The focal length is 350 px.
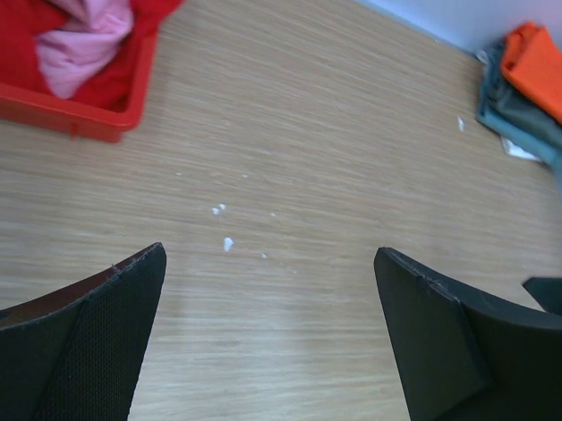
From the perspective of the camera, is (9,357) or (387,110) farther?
(387,110)

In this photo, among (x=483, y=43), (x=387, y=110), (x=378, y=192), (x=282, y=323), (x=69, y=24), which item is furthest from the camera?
(x=483, y=43)

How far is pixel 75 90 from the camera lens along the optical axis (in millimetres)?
357

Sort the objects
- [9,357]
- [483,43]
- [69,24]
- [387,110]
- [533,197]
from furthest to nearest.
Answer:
[483,43], [533,197], [387,110], [69,24], [9,357]

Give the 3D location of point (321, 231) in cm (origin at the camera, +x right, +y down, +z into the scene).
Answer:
(5.4, 2.9, 46.8)

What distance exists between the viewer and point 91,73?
35.4 cm

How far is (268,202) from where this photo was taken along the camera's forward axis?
0.444m

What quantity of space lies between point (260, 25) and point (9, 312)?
1.738ft

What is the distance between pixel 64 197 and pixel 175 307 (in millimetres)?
156

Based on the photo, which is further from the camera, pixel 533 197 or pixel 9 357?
pixel 533 197

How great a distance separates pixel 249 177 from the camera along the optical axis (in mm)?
441

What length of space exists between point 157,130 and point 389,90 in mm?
405

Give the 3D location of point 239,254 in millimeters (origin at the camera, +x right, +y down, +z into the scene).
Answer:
(-48, 51, 409)

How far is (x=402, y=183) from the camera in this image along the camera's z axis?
0.560 metres

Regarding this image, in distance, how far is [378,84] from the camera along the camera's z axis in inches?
23.60

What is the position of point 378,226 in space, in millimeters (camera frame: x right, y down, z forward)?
(143, 24, 514)

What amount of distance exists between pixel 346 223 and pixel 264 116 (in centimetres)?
18.5

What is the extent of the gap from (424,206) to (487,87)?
0.345 m

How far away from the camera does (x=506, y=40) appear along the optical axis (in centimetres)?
74.9

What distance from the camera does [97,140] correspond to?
1.221ft

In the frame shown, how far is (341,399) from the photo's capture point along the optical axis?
417mm

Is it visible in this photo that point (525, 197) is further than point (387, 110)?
Yes

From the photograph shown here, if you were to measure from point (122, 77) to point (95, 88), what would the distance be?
0.101 ft
